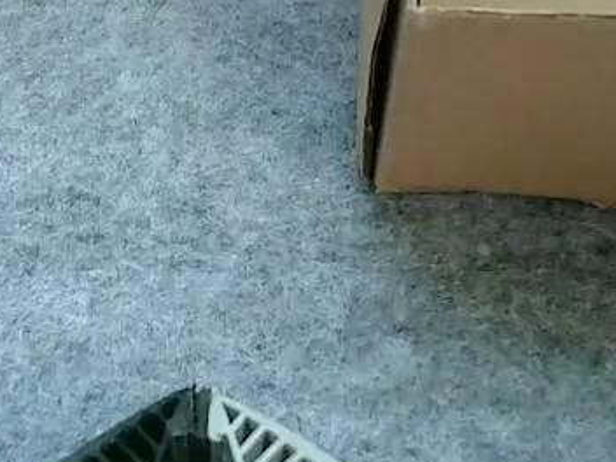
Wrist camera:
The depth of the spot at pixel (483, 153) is 156 millimetres.
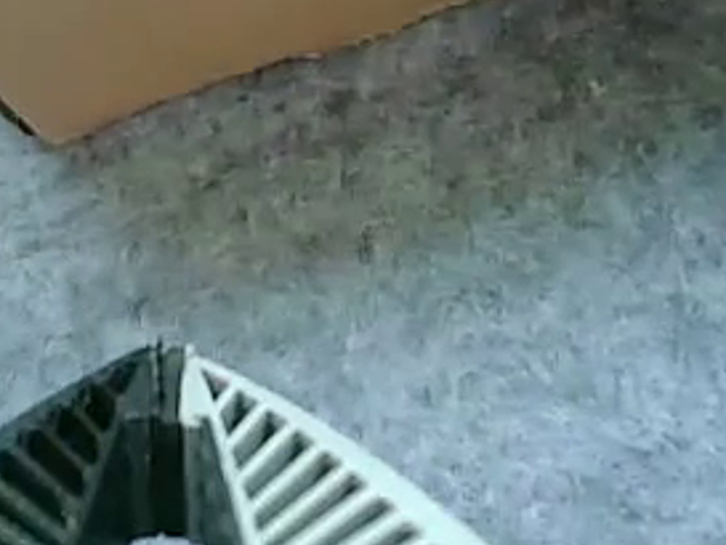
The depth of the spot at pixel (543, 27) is 199 millimetres.
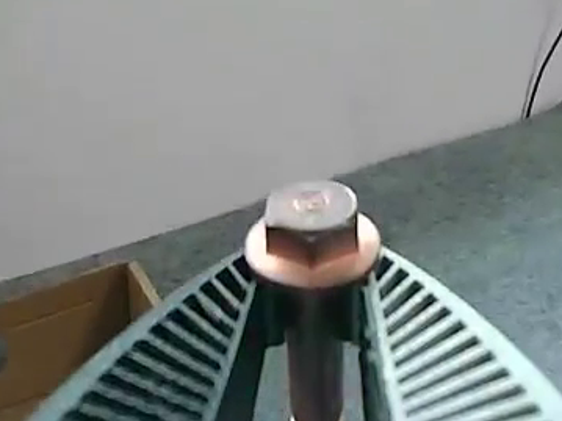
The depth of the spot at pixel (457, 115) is 615 millimetres.
